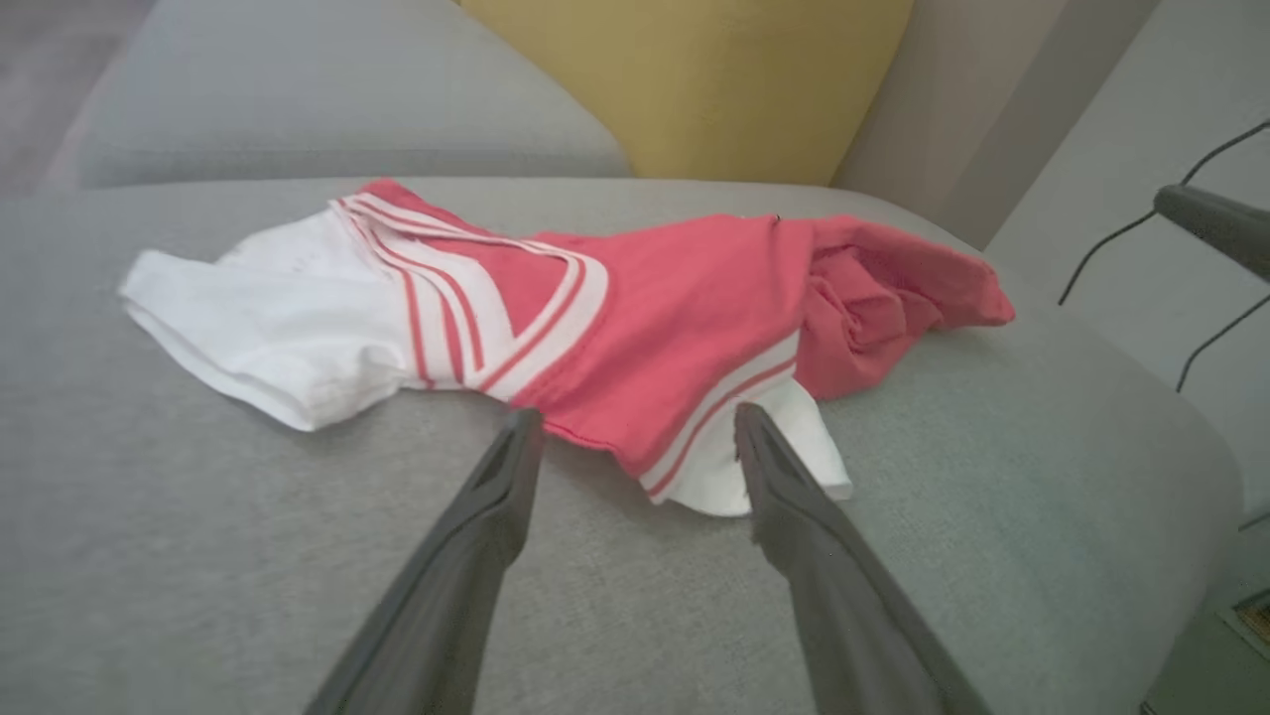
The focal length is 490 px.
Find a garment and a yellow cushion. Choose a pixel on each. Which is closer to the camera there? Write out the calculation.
Garment: pixel (637, 329), depth ≈ 18.1 cm
Yellow cushion: pixel (725, 82), depth ≈ 56.4 cm
Compare the depths: 18.1 < 56.4
Closer to the camera: garment
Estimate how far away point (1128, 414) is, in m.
0.344
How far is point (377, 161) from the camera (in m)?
0.465
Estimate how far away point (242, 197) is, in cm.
28.4
